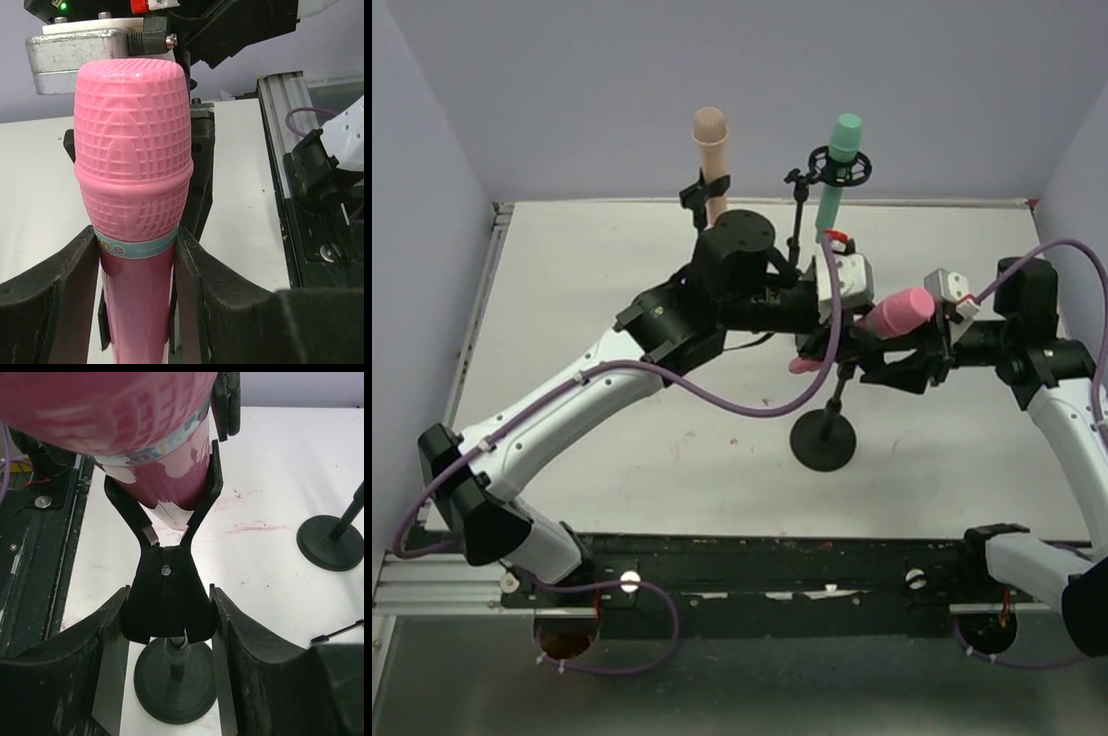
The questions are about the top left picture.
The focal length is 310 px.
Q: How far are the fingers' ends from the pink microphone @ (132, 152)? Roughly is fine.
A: The straight-line distance between the gripper tips and the pink microphone @ (132, 152) is 0.06 m.
